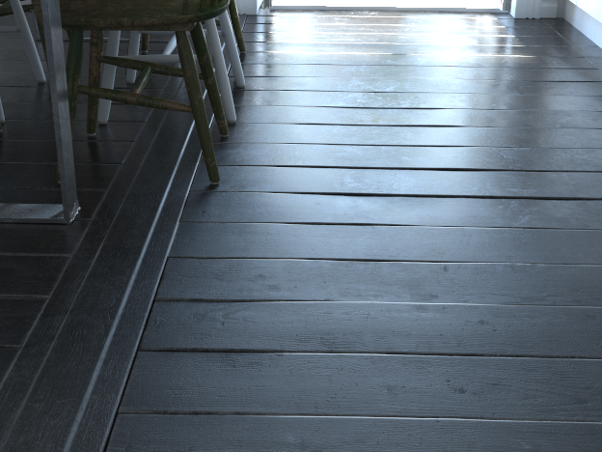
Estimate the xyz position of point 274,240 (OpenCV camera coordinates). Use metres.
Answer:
(-0.06, 0.03, 1.93)

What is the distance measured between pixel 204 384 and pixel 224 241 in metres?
0.52

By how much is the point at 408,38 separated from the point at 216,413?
2.60 metres

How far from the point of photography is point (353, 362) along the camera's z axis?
152cm

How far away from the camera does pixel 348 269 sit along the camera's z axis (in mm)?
1815

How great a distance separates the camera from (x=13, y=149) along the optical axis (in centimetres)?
241

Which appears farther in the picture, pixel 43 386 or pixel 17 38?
pixel 17 38

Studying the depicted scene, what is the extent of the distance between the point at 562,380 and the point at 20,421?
0.90 m

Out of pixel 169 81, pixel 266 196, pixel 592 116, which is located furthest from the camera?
pixel 169 81

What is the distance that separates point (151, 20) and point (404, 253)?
2.67 ft

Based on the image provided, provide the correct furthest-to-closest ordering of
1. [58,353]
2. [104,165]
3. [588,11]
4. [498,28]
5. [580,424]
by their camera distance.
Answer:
[498,28]
[588,11]
[104,165]
[58,353]
[580,424]

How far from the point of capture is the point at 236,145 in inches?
97.0

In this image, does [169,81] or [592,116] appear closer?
[592,116]

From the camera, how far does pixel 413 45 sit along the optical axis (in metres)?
3.53

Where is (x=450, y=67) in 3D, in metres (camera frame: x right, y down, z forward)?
(0.58, -0.61, 3.24)

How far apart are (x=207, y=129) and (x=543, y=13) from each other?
2.47 metres

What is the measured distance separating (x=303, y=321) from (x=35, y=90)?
1.71 metres

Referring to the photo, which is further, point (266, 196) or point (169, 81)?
point (169, 81)

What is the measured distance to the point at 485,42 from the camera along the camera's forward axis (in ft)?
11.9

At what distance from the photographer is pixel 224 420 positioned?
1.38 meters

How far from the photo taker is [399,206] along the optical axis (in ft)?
6.94

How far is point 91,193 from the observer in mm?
2145

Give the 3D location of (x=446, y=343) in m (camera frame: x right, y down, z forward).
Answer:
(0.26, 0.21, 1.57)
